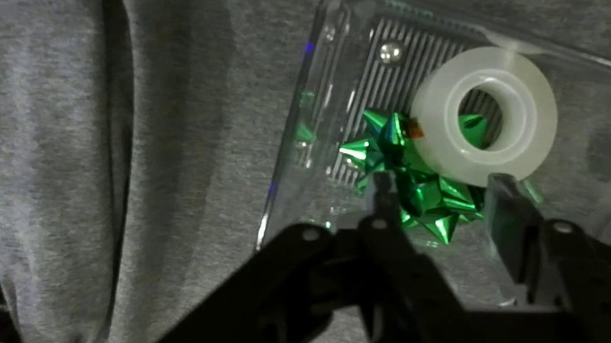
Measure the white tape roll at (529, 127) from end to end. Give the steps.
Real span ≈ 6.4 cm
Endpoints: (462, 182), (511, 38)
Apparent span = √((511 − 462)² + (182 − 38)²) = 152 px
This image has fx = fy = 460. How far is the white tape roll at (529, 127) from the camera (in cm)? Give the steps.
Depth = focal length × real span / apparent span = 460 × 6.4 / 152 = 19.4 cm
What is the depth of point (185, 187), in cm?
23.0
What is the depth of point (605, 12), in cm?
19.1
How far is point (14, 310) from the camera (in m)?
0.233
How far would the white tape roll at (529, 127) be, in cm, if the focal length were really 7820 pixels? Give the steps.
Depth = focal length × real span / apparent span = 7820 × 6.4 / 152 = 329.3 cm
